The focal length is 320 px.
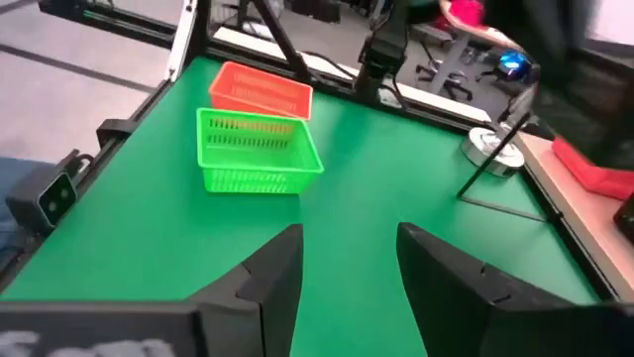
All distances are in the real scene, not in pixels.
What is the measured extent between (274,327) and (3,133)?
193.5 centimetres

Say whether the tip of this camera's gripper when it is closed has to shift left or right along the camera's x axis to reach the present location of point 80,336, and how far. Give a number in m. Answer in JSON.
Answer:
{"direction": "left", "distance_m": 0.037}

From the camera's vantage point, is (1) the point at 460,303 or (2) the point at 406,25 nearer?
(1) the point at 460,303

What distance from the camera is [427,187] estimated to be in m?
0.548

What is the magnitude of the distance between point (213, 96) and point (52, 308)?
46.2 centimetres

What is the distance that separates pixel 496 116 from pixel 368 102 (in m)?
3.005

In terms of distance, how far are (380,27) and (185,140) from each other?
398mm

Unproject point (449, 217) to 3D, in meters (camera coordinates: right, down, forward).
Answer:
(0.206, 0.056, 0.508)

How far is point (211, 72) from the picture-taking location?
0.608 metres

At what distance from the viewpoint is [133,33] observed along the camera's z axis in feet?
2.060

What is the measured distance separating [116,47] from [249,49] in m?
2.045

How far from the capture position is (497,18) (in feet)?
0.741

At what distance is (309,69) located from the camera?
27.69 inches

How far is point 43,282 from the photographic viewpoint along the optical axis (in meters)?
0.273

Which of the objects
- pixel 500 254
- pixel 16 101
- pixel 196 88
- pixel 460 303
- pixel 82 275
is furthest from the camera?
pixel 16 101

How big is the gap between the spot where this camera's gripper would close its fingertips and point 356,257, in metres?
0.298

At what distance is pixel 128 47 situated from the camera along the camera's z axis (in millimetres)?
2241

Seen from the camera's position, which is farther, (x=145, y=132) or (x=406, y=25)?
(x=406, y=25)

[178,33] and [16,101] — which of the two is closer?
[178,33]

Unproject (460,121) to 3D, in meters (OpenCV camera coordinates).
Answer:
(0.336, -0.145, 0.762)

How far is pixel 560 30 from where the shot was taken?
18.9 cm

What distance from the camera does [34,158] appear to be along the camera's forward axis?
135.3cm

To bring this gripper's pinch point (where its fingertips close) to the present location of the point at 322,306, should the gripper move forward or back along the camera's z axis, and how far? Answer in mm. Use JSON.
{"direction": "forward", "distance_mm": 227}

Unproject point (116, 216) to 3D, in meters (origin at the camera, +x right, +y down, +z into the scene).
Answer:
(-0.213, 0.036, 0.337)

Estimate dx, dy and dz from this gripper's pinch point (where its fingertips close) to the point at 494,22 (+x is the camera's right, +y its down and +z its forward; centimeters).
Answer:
(11.6, -13.4, 12.1)

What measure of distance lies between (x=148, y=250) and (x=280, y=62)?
0.498 metres

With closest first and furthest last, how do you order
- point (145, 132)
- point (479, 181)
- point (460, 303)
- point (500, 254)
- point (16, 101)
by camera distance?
point (460, 303)
point (145, 132)
point (500, 254)
point (479, 181)
point (16, 101)
